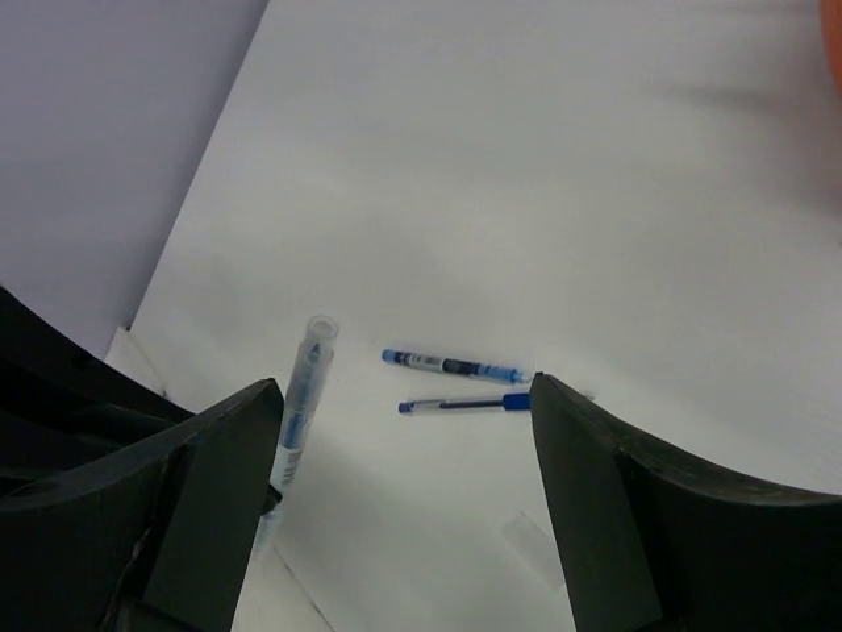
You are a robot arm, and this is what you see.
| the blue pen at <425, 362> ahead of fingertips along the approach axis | 124 millimetres |
